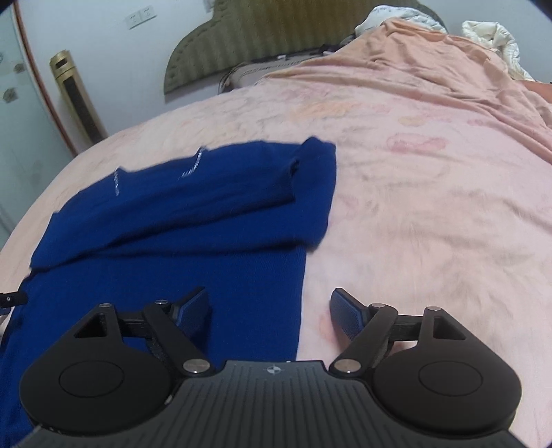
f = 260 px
> What's the z-distance of pixel (84, 322) from the camera? Answer in a sentence.
It's 0.069 m away.
> What is the distance between the camera and pixel (239, 273)? Answer in a sentence.
The camera is 0.195 m from pixel (239, 273).
> For this image, determine the depth of pixel (228, 206). Answer in a sentence.
Pixel (228, 206) sits about 0.239 m away.
> How do pixel (317, 178) and pixel (201, 344) compare, which is closer to the camera? Tell me briefly.
Pixel (201, 344), by the look of it.
> What's the camera's distance to pixel (236, 309)? Answer in a sentence.
It's 0.173 m away.
> Is pixel (254, 35) less than 0.9 m from the camera? Return a boolean.
False
> Say how far pixel (236, 309) is from pixel (239, 273). Tell me briefly.
Estimated: 0.031 m.
